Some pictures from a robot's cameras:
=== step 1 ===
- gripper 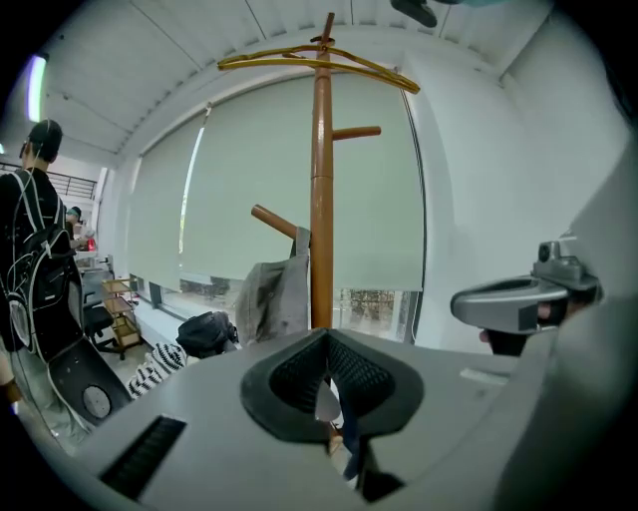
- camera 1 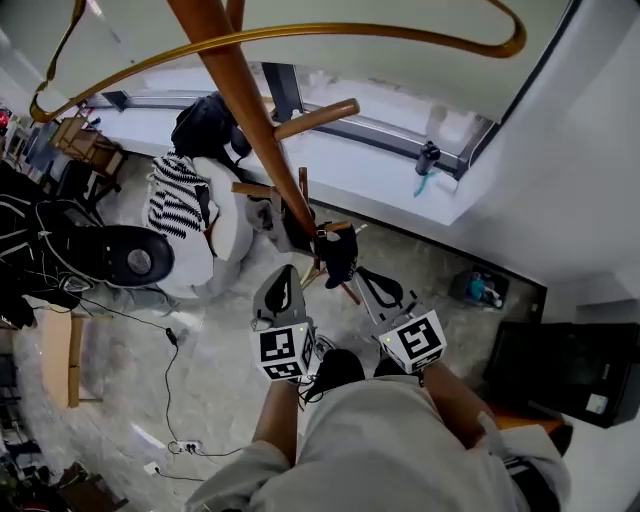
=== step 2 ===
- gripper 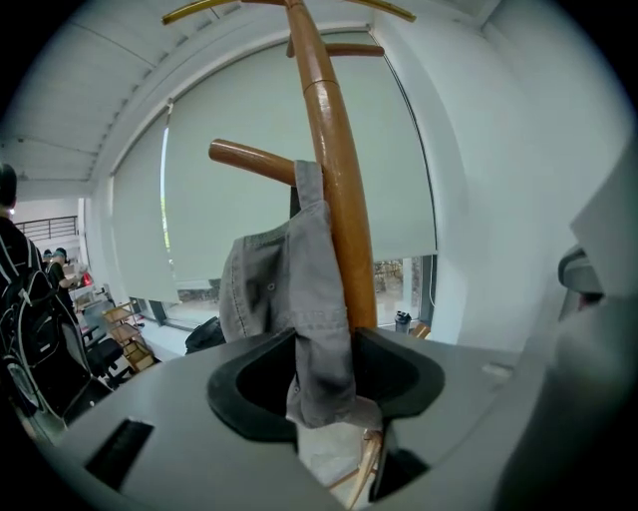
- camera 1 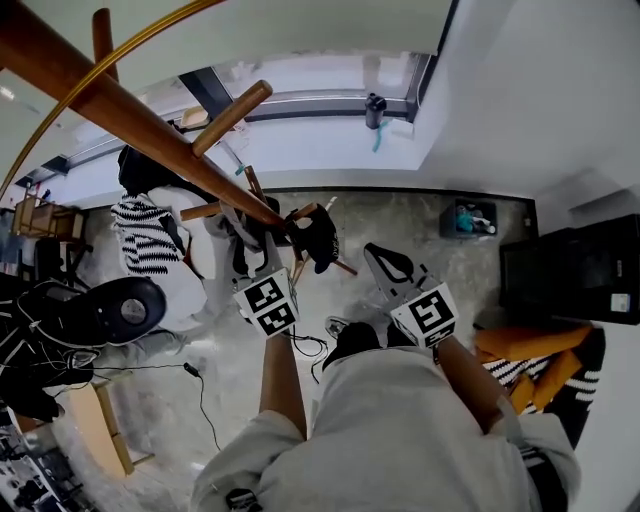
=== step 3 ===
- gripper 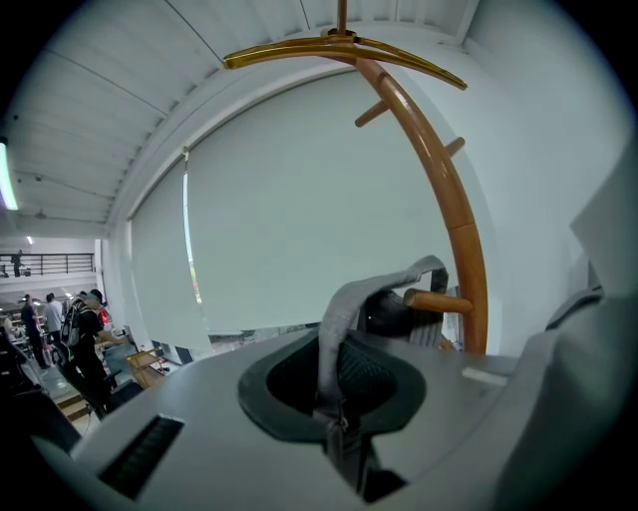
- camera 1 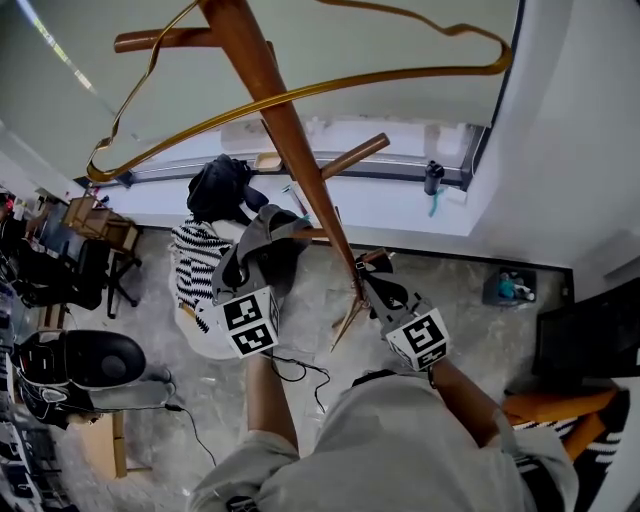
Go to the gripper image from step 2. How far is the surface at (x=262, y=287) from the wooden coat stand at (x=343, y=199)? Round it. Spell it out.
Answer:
Nine centimetres
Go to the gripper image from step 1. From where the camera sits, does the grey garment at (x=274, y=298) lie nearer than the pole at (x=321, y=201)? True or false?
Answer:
True
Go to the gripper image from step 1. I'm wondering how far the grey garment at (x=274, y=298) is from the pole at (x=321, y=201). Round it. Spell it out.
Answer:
Thirteen centimetres
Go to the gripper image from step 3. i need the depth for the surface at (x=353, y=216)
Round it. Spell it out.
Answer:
Seventy-one centimetres
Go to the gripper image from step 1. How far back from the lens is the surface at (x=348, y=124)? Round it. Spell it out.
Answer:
Seventy-five centimetres
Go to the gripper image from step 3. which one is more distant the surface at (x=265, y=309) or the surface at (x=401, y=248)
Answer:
The surface at (x=265, y=309)
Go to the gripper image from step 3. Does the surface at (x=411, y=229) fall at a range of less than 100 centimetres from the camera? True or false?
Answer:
True
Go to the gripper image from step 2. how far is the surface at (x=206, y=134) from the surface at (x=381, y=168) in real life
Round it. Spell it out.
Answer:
One hundred seven centimetres
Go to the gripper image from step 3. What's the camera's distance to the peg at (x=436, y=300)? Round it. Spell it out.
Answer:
Twelve centimetres
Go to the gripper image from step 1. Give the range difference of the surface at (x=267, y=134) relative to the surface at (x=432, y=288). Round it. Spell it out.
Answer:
Eighteen centimetres
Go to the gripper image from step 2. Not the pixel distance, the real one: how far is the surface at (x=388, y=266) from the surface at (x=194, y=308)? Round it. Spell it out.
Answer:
One hundred ninety-seven centimetres
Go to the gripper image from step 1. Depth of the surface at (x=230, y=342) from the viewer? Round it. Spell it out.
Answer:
Eighty-one centimetres
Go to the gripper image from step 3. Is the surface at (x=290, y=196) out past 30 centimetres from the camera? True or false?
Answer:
True
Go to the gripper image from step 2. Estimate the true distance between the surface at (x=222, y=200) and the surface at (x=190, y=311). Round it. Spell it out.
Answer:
One hundred forty-nine centimetres
